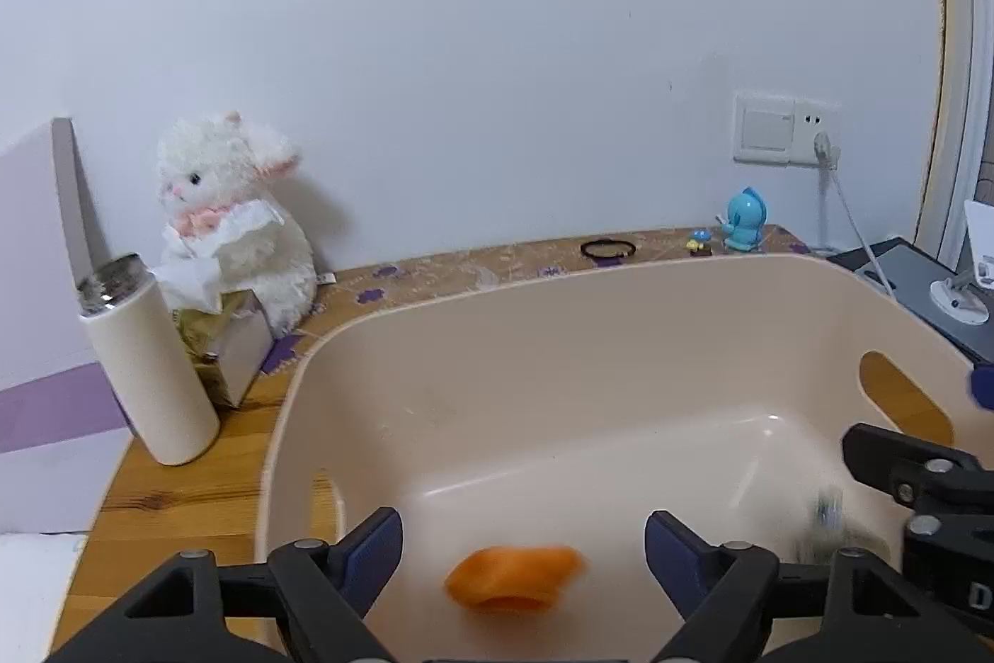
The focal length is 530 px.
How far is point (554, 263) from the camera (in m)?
0.543
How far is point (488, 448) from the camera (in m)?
0.302
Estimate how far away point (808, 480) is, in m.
0.285
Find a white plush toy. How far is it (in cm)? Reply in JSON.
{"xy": [231, 213], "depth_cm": 39.8}
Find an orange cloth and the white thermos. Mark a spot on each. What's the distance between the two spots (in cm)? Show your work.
Orange cloth: at (514, 578), depth ≈ 23.7 cm
White thermos: at (146, 369), depth ≈ 28.7 cm
Offset across the image ≈ 27.0 cm
Depth offset = 28.7 − 23.7 = 5.0 cm
Straight-line distance = √(offset across the image² + depth offset²) = √(27.0² + 5.0²) = 27.5 cm
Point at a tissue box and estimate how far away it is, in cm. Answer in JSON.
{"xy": [231, 348], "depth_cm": 38.0}
